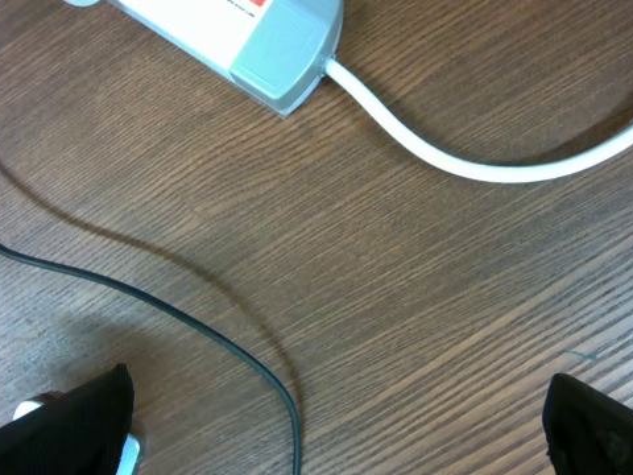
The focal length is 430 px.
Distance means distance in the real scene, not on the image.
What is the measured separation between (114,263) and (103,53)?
0.11 m

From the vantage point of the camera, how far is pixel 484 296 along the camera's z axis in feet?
0.69

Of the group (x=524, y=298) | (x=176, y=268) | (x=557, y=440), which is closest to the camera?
(x=557, y=440)

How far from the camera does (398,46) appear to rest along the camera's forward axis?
21.5 cm

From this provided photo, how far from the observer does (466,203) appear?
0.690 feet

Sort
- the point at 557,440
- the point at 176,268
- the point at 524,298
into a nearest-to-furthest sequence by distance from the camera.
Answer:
the point at 557,440 < the point at 524,298 < the point at 176,268

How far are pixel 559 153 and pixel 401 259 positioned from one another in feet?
0.31

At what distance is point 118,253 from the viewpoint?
0.771 ft

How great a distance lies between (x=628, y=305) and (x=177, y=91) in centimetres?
25.4

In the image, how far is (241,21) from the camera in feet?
0.65

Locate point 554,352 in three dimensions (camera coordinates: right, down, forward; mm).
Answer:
(118, 57, 204)

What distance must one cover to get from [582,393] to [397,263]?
13.7cm

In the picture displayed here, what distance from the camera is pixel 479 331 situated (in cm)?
20.9

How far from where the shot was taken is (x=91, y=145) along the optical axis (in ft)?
0.78

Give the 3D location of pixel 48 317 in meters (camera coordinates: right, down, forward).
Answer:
(-0.146, 0.044, 0.240)

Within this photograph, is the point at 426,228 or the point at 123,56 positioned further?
the point at 123,56

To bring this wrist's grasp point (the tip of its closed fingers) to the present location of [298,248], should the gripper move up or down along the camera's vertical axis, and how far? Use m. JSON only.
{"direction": "up", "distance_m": 0.029}

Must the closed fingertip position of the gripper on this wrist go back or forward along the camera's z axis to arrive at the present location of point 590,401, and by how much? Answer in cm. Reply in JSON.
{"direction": "back", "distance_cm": 1.8}

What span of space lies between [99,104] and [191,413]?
0.569 feet

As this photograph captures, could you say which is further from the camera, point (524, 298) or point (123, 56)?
point (123, 56)

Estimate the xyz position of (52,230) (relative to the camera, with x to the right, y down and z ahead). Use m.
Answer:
(-0.144, -0.004, 0.240)

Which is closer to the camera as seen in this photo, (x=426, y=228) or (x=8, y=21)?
(x=426, y=228)

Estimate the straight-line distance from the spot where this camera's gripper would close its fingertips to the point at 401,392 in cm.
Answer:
13.3

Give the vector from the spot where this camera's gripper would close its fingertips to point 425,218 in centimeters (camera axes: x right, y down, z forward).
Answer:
(5.0, -4.4, 11.8)

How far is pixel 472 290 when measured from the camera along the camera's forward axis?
21.0cm

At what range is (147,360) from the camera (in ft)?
0.76
